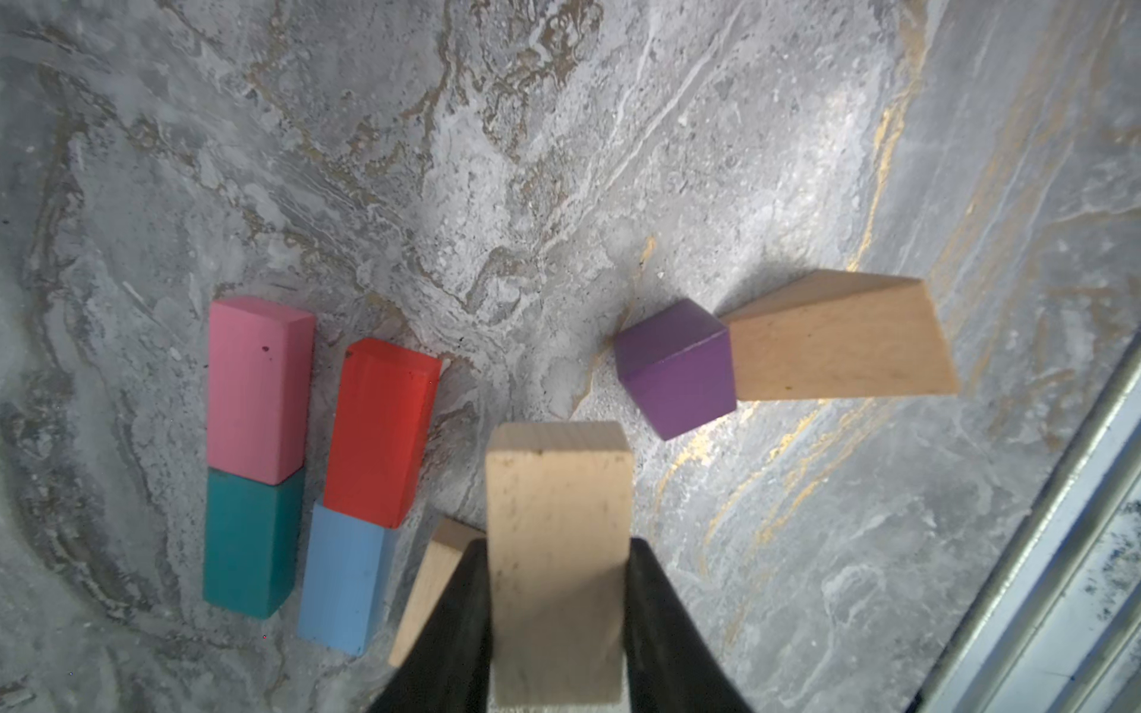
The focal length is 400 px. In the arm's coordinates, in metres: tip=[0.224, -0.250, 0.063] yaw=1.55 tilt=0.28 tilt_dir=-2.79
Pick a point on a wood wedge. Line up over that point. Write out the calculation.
Wood wedge: pixel (834, 339)
Going straight down, the gripper lands at: (562, 562)
Gap right in the picture ≈ 0.069 m
Gap up in the picture ≈ 0.046 m
Picture right, in the arm's axes = (cos(yaw), sin(yaw)) = (cos(1.55), sin(1.55)) = (0.021, 1.000)
Picture up, in the arm's axes = (-sin(yaw), cos(yaw)) = (-1.000, 0.021)
Move = gap right * picture right + gap up * picture up = 0.069 * (0.021, 1.000) + 0.046 * (-1.000, 0.021) = (-0.045, 0.070) m
Target = tip + move = (0.224, -0.250) + (-0.045, 0.070) = (0.179, -0.180) m
Length of the move = sqrt((-0.045)^2 + 0.070^2) = 0.083 m
Already lined up (within 0.02 m)? 0.083 >= 0.02, so no
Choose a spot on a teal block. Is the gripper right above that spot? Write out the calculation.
Teal block: pixel (247, 542)
Going straight down, the gripper lands at: (562, 562)
Gap right in the picture ≈ -0.126 m
Gap up in the picture ≈ -0.035 m, after correcting for the viewing angle (in raw pixels, the point is above the landing spot)
Picture right, in the arm's axes = (cos(yaw), sin(yaw)) = (cos(1.55), sin(1.55)) = (0.021, 1.000)
Picture up, in the arm's axes = (-sin(yaw), cos(yaw)) = (-1.000, 0.021)
Move = gap right * picture right + gap up * picture up = -0.126 * (0.021, 1.000) + (-0.035) * (-1.000, 0.021) = (0.032, -0.127) m
Target = tip + move = (0.224, -0.250) + (0.032, -0.127) = (0.256, -0.377) m
Length of the move = sqrt(0.032^2 + (-0.127)^2) = 0.131 m
Lined up (within 0.02 m)? 0.131 >= 0.02, so no
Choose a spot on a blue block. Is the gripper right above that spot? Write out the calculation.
Blue block: pixel (342, 580)
Going straight down, the gripper lands at: (562, 562)
Gap right in the picture ≈ -0.090 m
Gap up in the picture ≈ -0.048 m
Picture right, in the arm's axes = (cos(yaw), sin(yaw)) = (cos(1.55), sin(1.55)) = (0.021, 1.000)
Picture up, in the arm's axes = (-sin(yaw), cos(yaw)) = (-1.000, 0.021)
Move = gap right * picture right + gap up * picture up = -0.090 * (0.021, 1.000) + (-0.048) * (-1.000, 0.021) = (0.046, -0.091) m
Target = tip + move = (0.224, -0.250) + (0.046, -0.091) = (0.270, -0.341) m
Length of the move = sqrt(0.046^2 + (-0.091)^2) = 0.102 m
Lined up (within 0.02 m)? 0.102 >= 0.02, so no
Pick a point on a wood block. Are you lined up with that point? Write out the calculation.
Wood block: pixel (559, 488)
Going straight down, the gripper lands at: (562, 562)
Gap right in the picture ≈ 0.000 m
Gap up in the picture ≈ 0.025 m
Picture right, in the arm's axes = (cos(yaw), sin(yaw)) = (cos(1.55), sin(1.55)) = (0.021, 1.000)
Picture up, in the arm's axes = (-sin(yaw), cos(yaw)) = (-1.000, 0.021)
Move = gap right * picture right + gap up * picture up = 0.000 * (0.021, 1.000) + 0.025 * (-1.000, 0.021) = (-0.025, 0.001) m
Target = tip + move = (0.224, -0.250) + (-0.025, 0.001) = (0.199, -0.249) m
Length of the move = sqrt((-0.025)^2 + 0.001^2) = 0.025 m
Lined up (within 0.02 m)? 0.025 >= 0.02, so no
